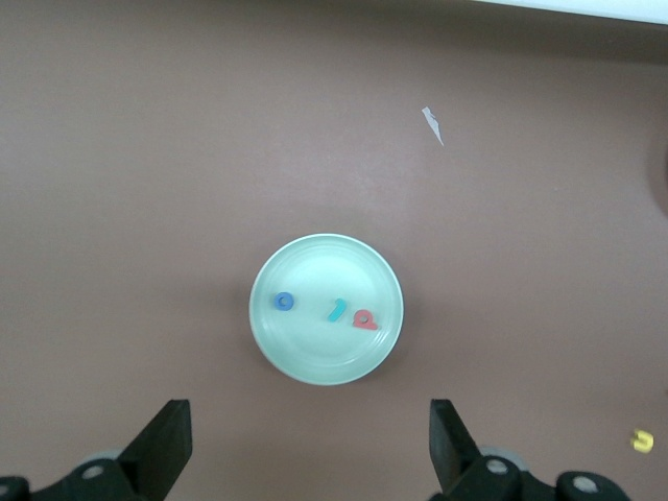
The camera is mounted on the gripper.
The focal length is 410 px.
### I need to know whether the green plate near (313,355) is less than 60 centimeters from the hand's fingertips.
Yes.

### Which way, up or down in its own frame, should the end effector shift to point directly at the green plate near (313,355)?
Down.

